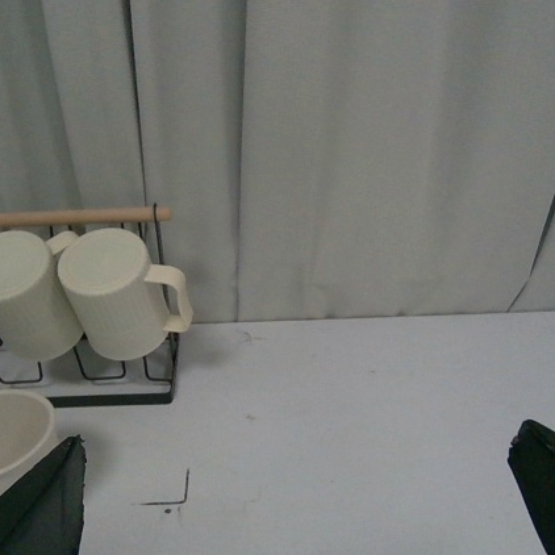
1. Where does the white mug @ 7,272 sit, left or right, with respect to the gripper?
left
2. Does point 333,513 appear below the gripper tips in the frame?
yes
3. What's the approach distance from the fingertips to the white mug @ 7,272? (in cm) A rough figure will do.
31
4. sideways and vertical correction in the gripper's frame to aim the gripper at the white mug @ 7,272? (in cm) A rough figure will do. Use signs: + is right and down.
[-19, 11]
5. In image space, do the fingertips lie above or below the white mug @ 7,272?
below
